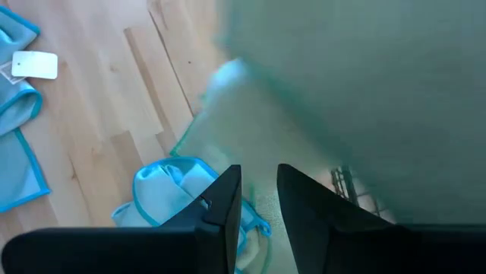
jaw tip to the light blue towel at pixel 23,183 distance: 37 centimetres
